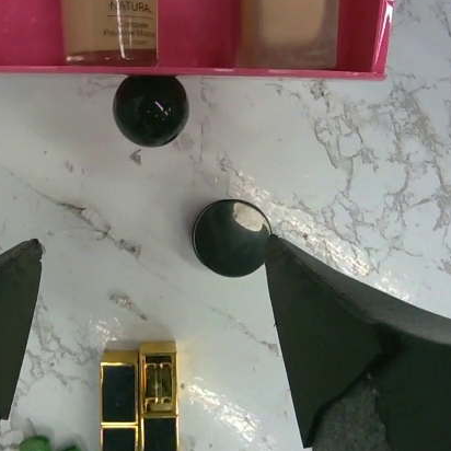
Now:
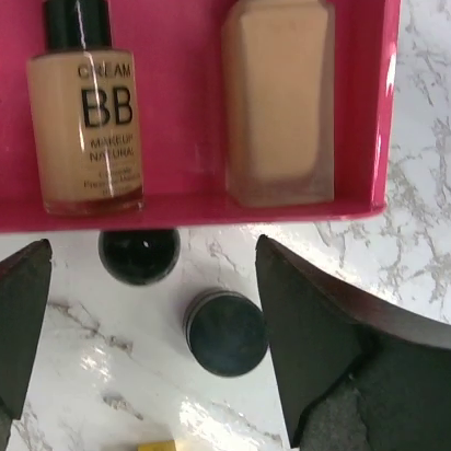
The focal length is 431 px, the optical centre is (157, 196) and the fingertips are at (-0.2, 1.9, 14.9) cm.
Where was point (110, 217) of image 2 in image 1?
[126, 65]
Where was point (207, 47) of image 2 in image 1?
out of view
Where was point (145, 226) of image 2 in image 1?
[157, 74]
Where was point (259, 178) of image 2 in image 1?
[266, 41]
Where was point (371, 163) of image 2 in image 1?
[375, 30]
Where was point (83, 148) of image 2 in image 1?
out of view
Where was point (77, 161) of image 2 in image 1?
[98, 9]
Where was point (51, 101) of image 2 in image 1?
out of view
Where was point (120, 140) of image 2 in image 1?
out of view
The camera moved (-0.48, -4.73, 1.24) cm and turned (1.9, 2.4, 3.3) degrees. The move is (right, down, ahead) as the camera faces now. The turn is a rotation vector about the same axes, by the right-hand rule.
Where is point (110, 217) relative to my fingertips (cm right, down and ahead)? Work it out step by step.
Same point in image 1: (126, 65)
Lens distortion: small
With the camera's turn undone = (126, 65) rotated by (-1.9, -2.4, -3.3) degrees = (101, 82)
Parallax in y = 82 - 217 = -135 px
Pixels from centre = 82 - 196 = -114 px
Depth = (focal length * move down - pixels from centre * move ahead) / parallax = (431 * (-4.73) - (-114) * 1.24) / (-135) = (-2038.63 - (-141.36)) / (-135) = -1897.27 / (-135) = 14.1 cm
Right of the camera = (x - centre x) * depth / focal length = (110 - 157) * 14.1 / 431 = -1.5 cm
Down from the camera = (y - centre y) * depth / focal length = (217 - 196) * 14.1 / 431 = 0.7 cm
Offset = (right, down, depth) - fingertips = (-1.5, 0.7, 14.1) - (-0.2, 1.9, 14.9) = (-1.3, -1.2, -0.8) cm
Between the fingers? maybe
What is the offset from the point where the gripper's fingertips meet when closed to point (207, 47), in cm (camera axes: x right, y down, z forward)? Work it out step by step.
Same point in image 1: out of view, so can't triangulate
Estimated depth ~ 16.3 cm
Right of the camera = (x - centre x) * depth / focal length = (207 - 157) * 16.3 / 431 = 1.9 cm
Down from the camera = (y - centre y) * depth / focal length = (47 - 196) * 16.3 / 431 = -5.6 cm
Offset = (right, down, depth) - fingertips = (1.9, -5.6, 16.3) - (-0.2, 1.9, 14.9) = (2.1, -7.5, 1.4) cm
Between the fingers? no
